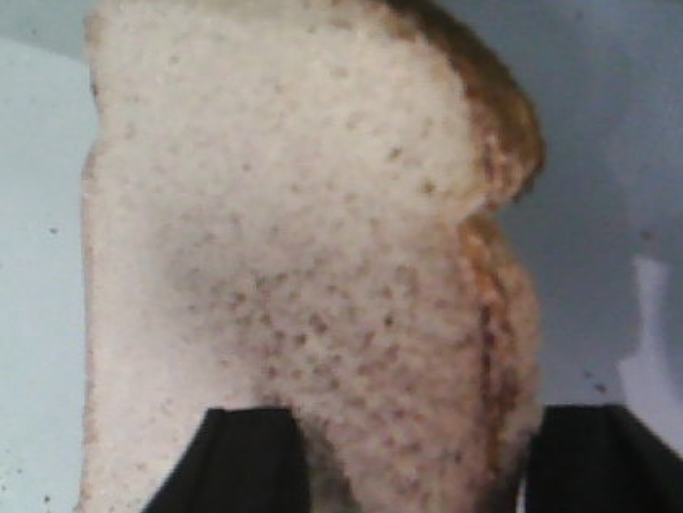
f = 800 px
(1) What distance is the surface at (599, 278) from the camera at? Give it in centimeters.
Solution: I'd say 13.5 cm.
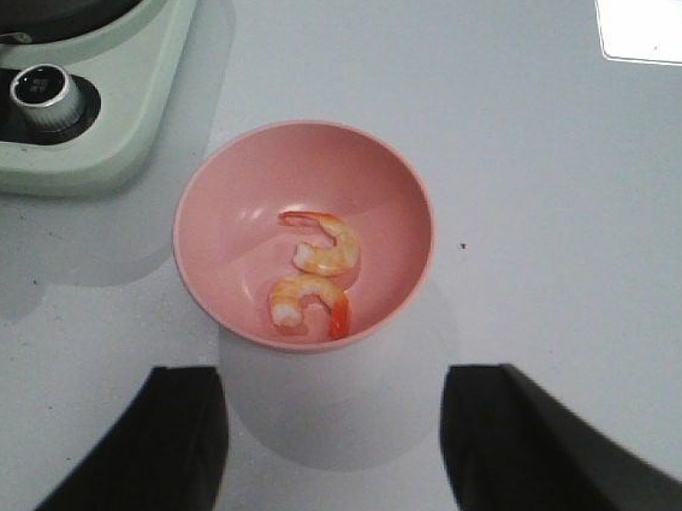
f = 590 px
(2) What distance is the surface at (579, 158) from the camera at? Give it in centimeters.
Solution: I'd say 40.3 cm.
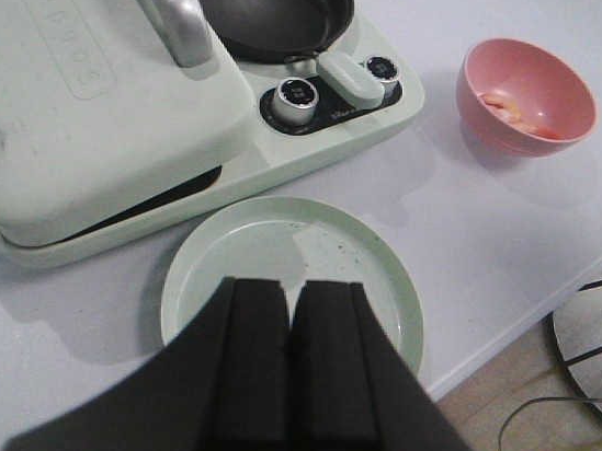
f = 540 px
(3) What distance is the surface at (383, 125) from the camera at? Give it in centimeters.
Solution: I'd say 43.4 cm.
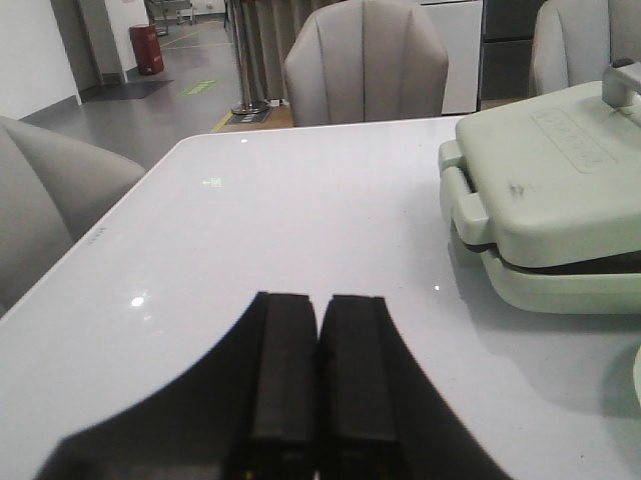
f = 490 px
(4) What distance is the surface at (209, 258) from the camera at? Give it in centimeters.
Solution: I'd say 53.0 cm.
